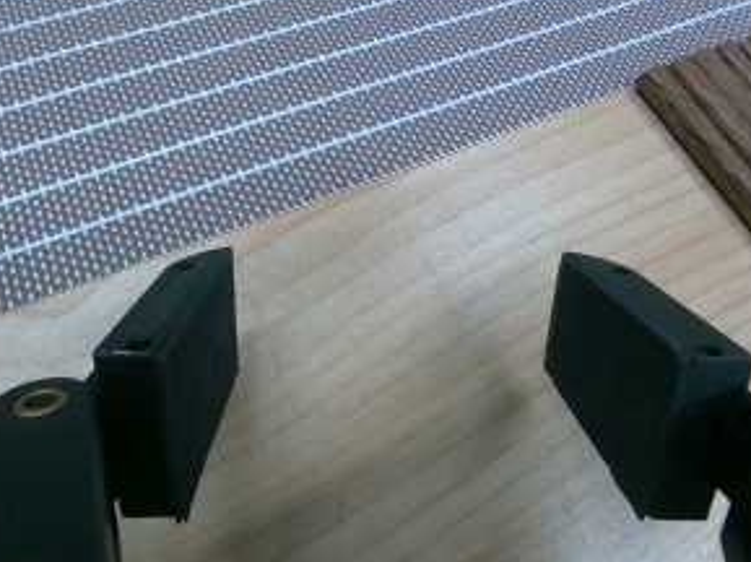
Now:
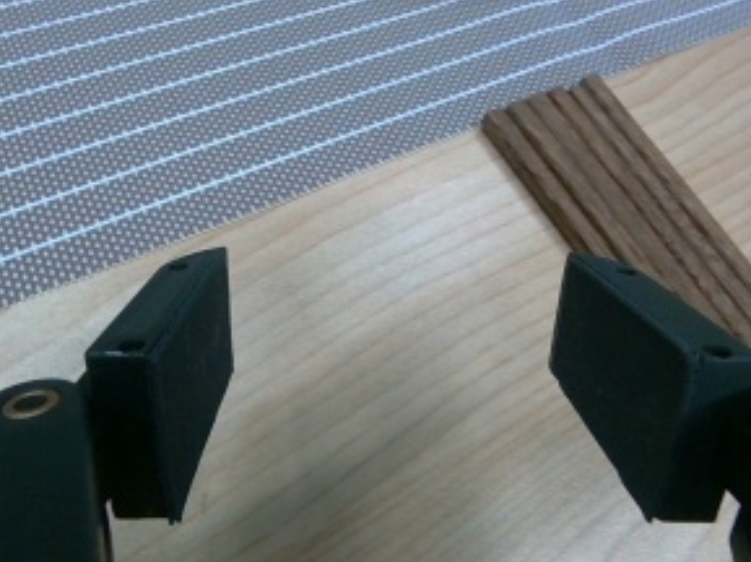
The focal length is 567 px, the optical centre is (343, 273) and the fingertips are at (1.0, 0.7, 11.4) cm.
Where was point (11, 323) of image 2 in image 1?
[114, 294]
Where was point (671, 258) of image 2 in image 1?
out of view
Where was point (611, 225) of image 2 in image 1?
out of view
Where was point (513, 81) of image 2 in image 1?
[669, 36]
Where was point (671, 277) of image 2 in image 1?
out of view
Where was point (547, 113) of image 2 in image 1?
[717, 72]
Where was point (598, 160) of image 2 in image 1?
out of view
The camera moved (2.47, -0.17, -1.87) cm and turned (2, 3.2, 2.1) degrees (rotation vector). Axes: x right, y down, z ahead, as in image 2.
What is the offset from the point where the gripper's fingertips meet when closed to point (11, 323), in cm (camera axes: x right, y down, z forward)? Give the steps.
Match in image 1: (114, 294)
Lens distortion: small
Corrected for the turn = (114, 294) rotated by (-2, -3.2, -2.1) degrees = (77, 324)
Shift in x = 77 - 11 = 66 px
Pixels from centre = 77 - 343 = -266 px
Depth = (focal length · move right - pixels from centre · move ahead) / shift = (567 · 2.47 - (-266) · (-1.87)) / 66 = (1400.49 - 497.42) / 66 = 903.07 / 66 = 13.7 cm
Right of the camera = (x - centre x) · depth / focal length = (11 - 343) · 13.7 / 567 = -8.0 cm
Down from the camera = (y - centre y) · depth / focal length = (323 - 273) · 13.7 / 567 = 1.2 cm
From the fingertips = (right, down, depth) - fingertips = (-8.0, 1.2, 13.7) - (1.0, 0.7, 11.4) = (-9.0, 0.5, 2.3) cm
Is that point where the fingertips would close? no
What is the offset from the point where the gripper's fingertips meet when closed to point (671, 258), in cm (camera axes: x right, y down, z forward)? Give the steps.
Match in image 1: out of view, so can't triangulate
Depth ≈ 15.1 cm
Right of the camera = (x - centre x) · depth / focal length = (671 - 343) · 15.1 / 567 = 8.7 cm
Down from the camera = (y - centre y) · depth / focal length = (258 - 273) · 15.1 / 567 = -0.4 cm
From the fingertips = (right, down, depth) - fingertips = (8.7, -0.4, 15.1) - (1.0, 0.7, 11.4) = (7.7, -1.1, 3.7) cm
Is that point where the fingertips would close? no
